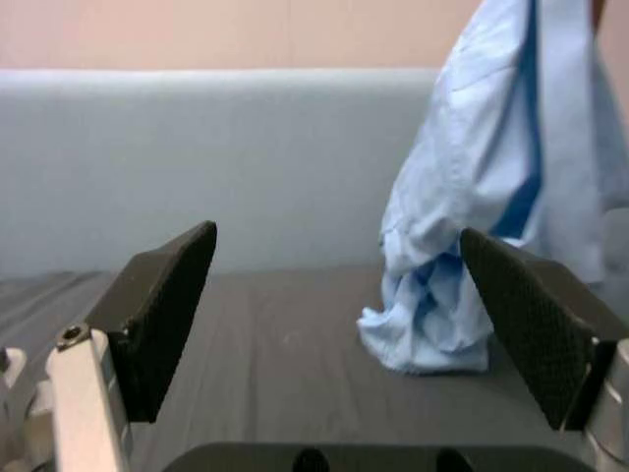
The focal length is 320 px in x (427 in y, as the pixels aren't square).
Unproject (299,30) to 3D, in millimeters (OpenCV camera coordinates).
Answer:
(-32, -412, 851)

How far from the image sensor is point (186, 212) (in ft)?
2.651

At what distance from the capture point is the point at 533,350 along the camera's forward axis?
9.2 centimetres

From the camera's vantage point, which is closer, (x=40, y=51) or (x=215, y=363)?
(x=215, y=363)

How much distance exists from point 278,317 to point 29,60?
2.730ft

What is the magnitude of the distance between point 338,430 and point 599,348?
387mm

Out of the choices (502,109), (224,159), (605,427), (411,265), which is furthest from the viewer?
(224,159)

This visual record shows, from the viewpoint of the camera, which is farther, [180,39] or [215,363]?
[180,39]

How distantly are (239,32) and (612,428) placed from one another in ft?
3.022

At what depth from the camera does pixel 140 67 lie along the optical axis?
84.9 centimetres

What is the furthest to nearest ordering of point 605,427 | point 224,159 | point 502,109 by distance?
point 224,159 → point 502,109 → point 605,427

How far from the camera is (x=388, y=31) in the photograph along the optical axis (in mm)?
867

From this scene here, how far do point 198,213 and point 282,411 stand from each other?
49.5cm

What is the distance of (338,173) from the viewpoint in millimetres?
813

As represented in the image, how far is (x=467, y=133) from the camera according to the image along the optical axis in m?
0.373

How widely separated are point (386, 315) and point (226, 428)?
26.3cm

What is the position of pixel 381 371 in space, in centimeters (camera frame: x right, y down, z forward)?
(10.9, 15.4, 49.6)

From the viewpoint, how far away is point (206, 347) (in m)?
0.541

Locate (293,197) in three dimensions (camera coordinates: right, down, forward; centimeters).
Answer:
(-4.6, -7.7, 81.9)

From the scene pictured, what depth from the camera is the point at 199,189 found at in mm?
797

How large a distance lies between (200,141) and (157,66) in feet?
0.766

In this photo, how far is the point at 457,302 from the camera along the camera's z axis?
0.473 metres
